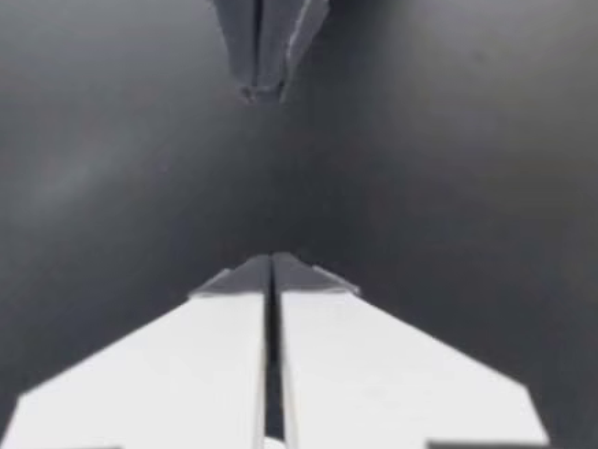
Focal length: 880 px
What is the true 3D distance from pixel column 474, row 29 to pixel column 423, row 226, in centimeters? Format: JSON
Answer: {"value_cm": 14.2}
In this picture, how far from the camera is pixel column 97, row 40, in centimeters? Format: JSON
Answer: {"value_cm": 47.4}
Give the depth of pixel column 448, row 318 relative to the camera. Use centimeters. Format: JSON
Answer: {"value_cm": 37.6}
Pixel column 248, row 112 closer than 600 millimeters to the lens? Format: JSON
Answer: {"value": true}
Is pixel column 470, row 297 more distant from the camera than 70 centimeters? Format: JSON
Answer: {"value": false}
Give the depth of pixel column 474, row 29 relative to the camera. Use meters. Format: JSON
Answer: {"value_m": 0.485}
